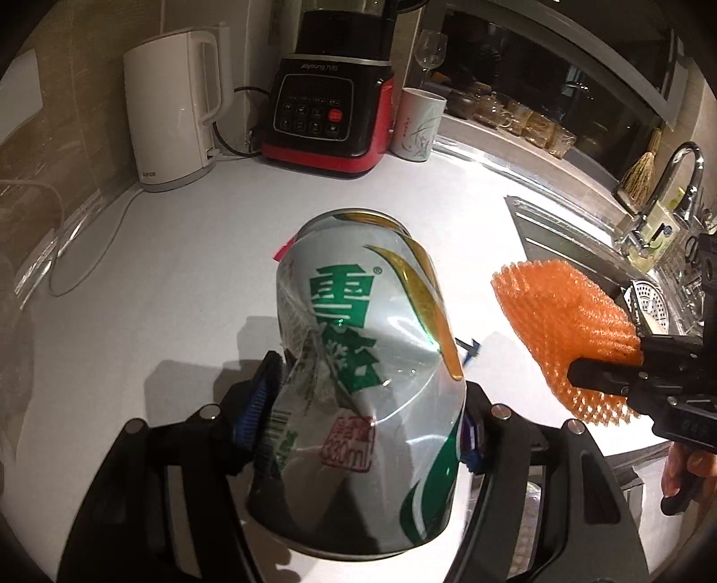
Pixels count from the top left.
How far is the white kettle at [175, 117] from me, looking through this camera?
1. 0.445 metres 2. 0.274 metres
2
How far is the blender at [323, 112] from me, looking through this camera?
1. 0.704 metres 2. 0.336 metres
2
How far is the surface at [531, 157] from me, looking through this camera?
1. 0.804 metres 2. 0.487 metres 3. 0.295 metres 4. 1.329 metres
2
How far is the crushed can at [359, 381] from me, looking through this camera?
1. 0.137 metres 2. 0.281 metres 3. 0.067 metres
3
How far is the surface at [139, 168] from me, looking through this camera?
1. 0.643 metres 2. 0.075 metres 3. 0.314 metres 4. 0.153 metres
3
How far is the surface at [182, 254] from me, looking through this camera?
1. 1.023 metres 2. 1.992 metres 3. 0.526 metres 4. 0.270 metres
4
